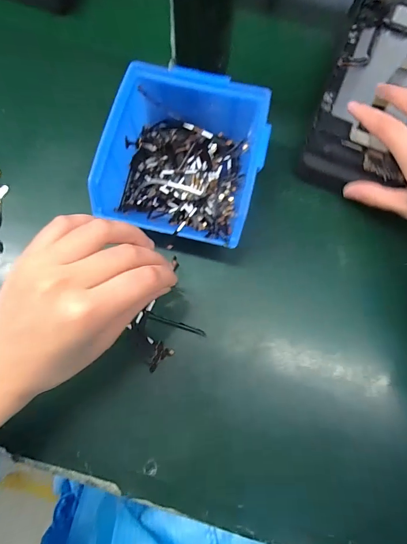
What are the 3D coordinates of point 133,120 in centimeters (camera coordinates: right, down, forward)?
(-6.3, -13.6, 29.4)

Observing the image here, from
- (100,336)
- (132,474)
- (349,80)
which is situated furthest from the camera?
(349,80)

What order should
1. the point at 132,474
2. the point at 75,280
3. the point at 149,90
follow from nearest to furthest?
the point at 75,280 → the point at 132,474 → the point at 149,90

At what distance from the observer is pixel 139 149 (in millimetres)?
308

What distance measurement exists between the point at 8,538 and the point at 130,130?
1.884 ft

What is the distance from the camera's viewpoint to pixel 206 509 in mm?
251

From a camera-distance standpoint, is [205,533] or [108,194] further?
[205,533]

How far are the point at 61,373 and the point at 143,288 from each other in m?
0.073

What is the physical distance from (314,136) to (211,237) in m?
0.145

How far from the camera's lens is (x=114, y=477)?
25.5 centimetres

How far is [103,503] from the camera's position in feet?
1.229

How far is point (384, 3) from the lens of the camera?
0.361 meters

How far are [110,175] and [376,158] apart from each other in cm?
23.7

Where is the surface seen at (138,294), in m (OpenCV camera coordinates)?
(-0.036, 0.012, 0.179)

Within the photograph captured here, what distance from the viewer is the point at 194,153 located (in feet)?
0.970

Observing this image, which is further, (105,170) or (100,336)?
(105,170)

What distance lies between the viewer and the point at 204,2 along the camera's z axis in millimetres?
230

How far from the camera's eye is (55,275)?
6.66 inches

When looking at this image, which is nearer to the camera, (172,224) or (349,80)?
(172,224)

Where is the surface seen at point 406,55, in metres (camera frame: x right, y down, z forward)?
(0.210, -0.224, 0.337)

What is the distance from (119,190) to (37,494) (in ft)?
1.672

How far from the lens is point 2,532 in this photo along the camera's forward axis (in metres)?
0.458

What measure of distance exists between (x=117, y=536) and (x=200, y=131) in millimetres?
384
